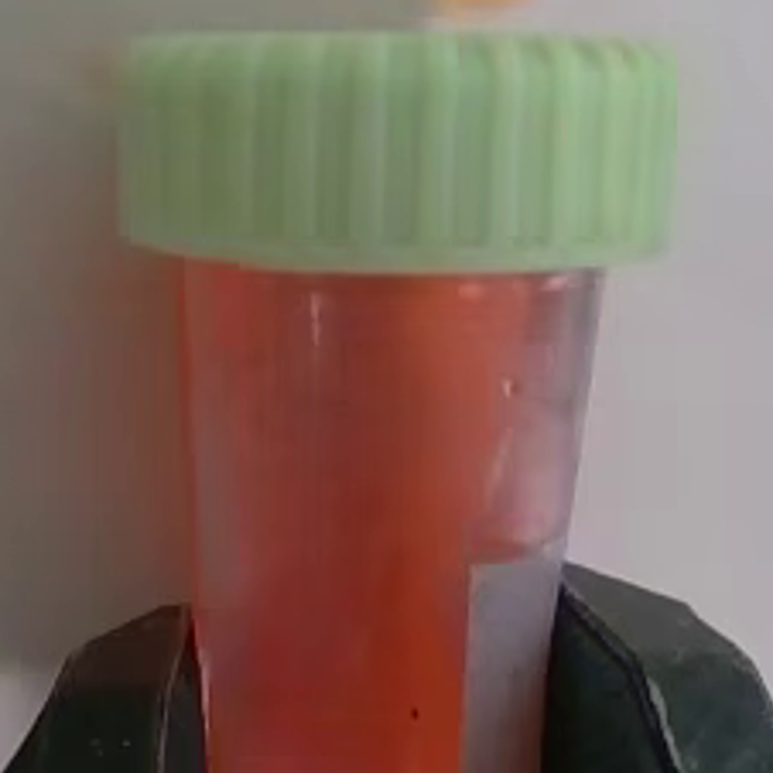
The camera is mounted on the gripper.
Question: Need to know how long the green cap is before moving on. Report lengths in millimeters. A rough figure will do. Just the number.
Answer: 31

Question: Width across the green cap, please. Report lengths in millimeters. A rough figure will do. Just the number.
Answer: 12

